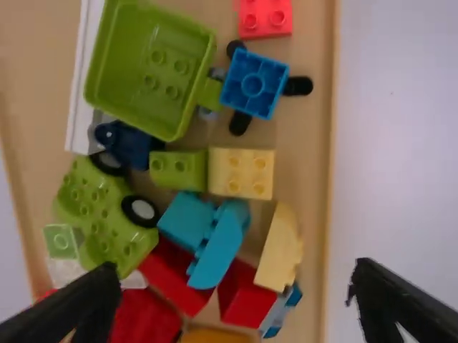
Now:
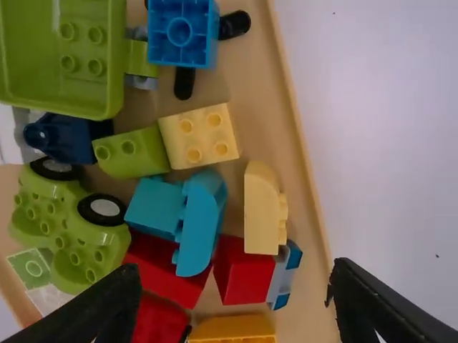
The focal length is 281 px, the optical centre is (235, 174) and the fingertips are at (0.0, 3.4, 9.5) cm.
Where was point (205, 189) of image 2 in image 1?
[235, 219]
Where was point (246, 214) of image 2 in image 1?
[265, 250]
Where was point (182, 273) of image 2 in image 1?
[193, 284]
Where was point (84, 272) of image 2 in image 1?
[108, 260]
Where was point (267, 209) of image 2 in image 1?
[285, 252]
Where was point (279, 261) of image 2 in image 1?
[280, 297]
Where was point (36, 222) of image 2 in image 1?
[77, 204]
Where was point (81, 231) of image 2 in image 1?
[117, 223]
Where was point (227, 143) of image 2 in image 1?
[265, 186]
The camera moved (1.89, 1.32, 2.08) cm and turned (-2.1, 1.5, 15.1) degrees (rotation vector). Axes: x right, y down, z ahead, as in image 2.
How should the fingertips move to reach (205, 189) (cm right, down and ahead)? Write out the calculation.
Same point in image 1: (235, 219)
Lens distortion: small
With the camera's turn undone = (235, 219) rotated by (2.1, -1.5, -15.1) degrees = (238, 208)
Shift in x = 238 - 205 = 33 px
Pixels from centre = 238 - 235 = 3 px
Depth = (focal length · move right - pixels from centre · move ahead) / shift = (281 · 1.89 - 3 · 2.08) / 33 = (531.09 - 6.24) / 33 = 524.85 / 33 = 15.9 cm
Right of the camera = (x - centre x) · depth / focal length = (205 - 235) · 15.9 / 281 = -1.7 cm
Down from the camera = (y - centre y) · depth / focal length = (189 - 174) · 15.9 / 281 = 0.8 cm
Offset = (right, down, depth) - fingertips = (-1.7, 0.8, 15.9) - (0.0, 3.4, 9.5) = (-1.7, -2.6, 6.4) cm
Between the fingers? no
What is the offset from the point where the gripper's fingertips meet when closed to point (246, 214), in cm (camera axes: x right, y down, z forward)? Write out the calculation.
Same point in image 1: (265, 250)
Lens distortion: small
With the camera's turn undone = (265, 250) rotated by (2.1, -1.5, -15.1) degrees = (275, 230)
Shift in x = 275 - 246 = 29 px
Pixels from centre = 275 - 235 = 40 px
Depth = (focal length · move right - pixels from centre · move ahead) / shift = (281 · 1.89 - 40 · 2.08) / 29 = (531.09 - 83.2) / 29 = 447.89 / 29 = 15.4 cm
Right of the camera = (x - centre x) · depth / focal length = (246 - 235) · 15.4 / 281 = 0.6 cm
Down from the camera = (y - centre y) · depth / focal length = (214 - 174) · 15.4 / 281 = 2.2 cm
Offset = (right, down, depth) - fingertips = (0.6, 2.2, 15.4) - (0.0, 3.4, 9.5) = (0.6, -1.2, 5.9) cm
Between the fingers? no
